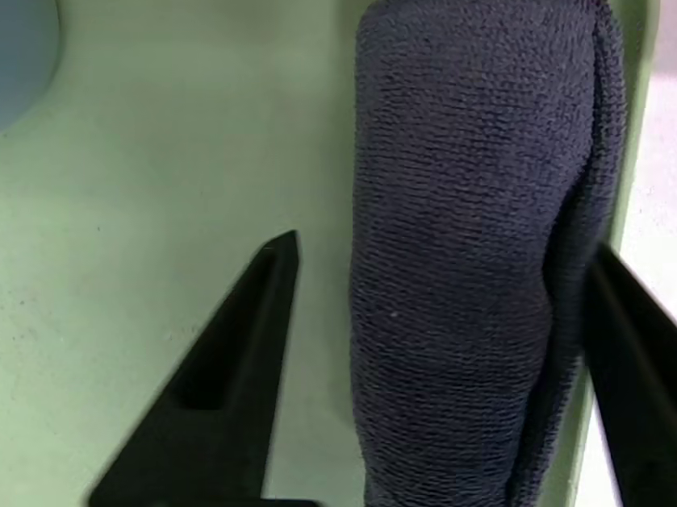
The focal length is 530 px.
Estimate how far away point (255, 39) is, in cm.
14.3
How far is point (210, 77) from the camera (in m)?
0.15
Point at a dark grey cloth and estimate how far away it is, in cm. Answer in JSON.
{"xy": [491, 98], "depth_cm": 10.0}
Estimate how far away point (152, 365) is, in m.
0.16
